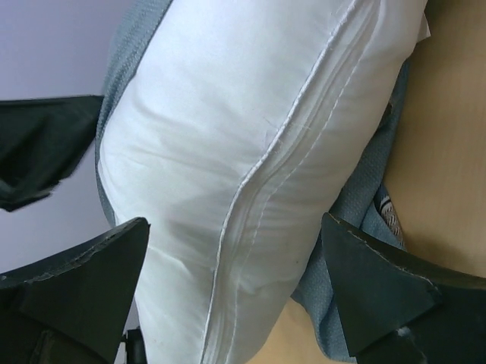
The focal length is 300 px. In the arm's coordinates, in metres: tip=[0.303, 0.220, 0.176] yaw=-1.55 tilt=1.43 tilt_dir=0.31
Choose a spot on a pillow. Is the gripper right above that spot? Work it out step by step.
Pillow: at (269, 159)
Where the gripper would land: (427, 243)
Gap right in the image ≈ 0.017 m (as if seen from straight overhead; perspective puts the point's pixel left of the landing spot)
Gap up in the image ≈ 0.030 m
Image right, in the arm's axes = (cos(yaw), sin(yaw)) = (cos(-1.55), sin(-1.55)) = (0.021, -1.000)
Image up, in the arm's axes = (-sin(yaw), cos(yaw)) = (1.000, 0.021)
Move = gap right × image right + gap up × image up = 0.017 × (0.021, -1.000) + 0.030 × (1.000, 0.021) = (0.030, -0.016) m
Target = tip + move = (0.303, 0.220) + (0.030, -0.016) = (0.333, 0.204) m
Length of the move = √(0.030² + (-0.016)²) = 0.034 m
Lined up (within 0.02 m)? 0.034 ≥ 0.02, so no
